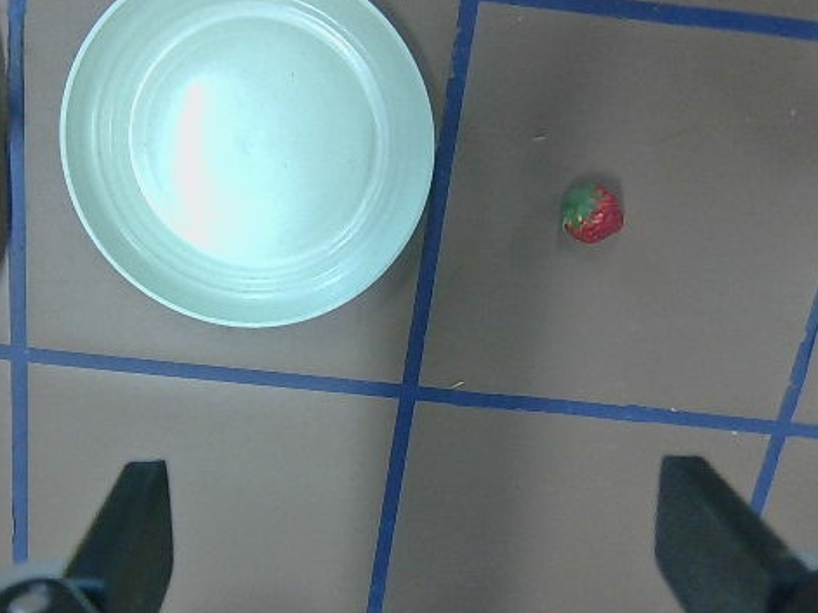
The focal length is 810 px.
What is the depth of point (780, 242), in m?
0.47
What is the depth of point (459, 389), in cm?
50.1
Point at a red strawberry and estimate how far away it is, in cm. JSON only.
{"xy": [589, 210], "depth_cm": 43.9}
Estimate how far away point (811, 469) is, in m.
0.52
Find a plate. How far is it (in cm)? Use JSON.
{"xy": [245, 124], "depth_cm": 44.2}
